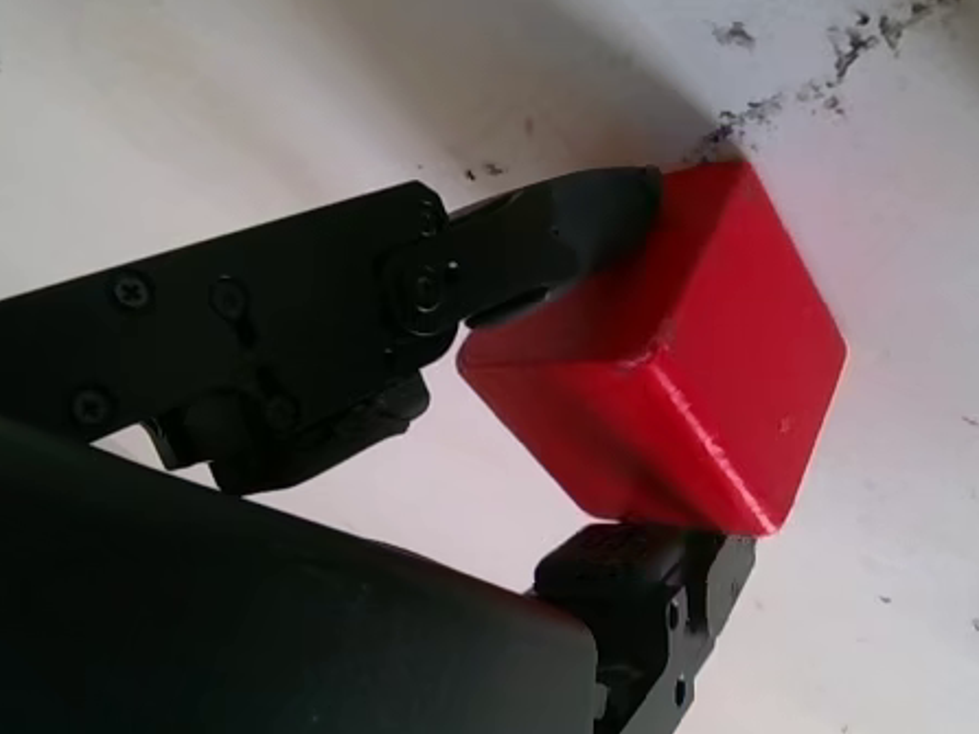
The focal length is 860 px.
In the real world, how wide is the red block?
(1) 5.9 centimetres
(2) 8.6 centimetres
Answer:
(1)
